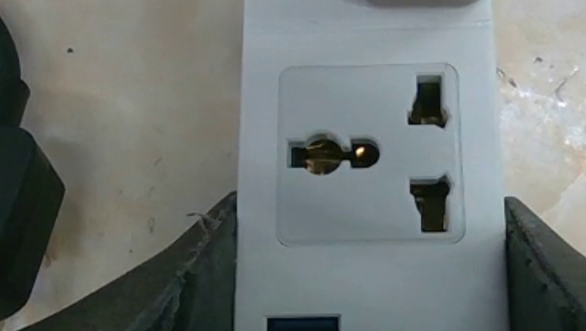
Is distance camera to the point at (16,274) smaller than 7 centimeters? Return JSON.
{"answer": false}
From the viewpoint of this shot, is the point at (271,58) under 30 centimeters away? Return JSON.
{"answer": true}
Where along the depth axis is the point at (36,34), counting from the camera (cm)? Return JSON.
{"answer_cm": 17.5}
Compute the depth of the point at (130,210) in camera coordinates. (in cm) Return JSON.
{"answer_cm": 16.3}
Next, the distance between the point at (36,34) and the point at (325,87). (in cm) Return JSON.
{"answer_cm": 8.5}
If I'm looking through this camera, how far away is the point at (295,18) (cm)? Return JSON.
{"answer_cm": 13.2}
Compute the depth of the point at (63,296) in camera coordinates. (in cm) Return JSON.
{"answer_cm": 16.2}
